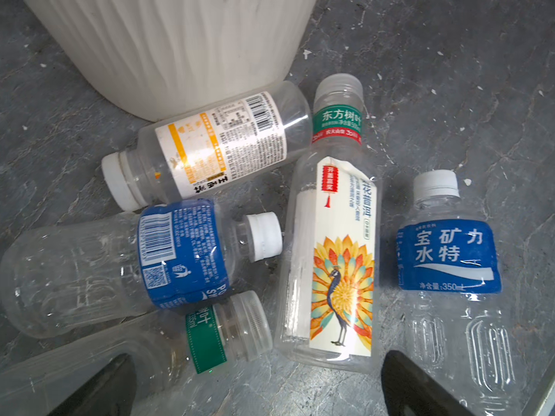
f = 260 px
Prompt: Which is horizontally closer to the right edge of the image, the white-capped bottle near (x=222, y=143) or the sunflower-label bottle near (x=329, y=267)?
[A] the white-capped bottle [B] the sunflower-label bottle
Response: [B]

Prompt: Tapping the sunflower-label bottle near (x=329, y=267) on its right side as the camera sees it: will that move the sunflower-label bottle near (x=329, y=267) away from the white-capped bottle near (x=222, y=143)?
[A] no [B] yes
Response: [A]

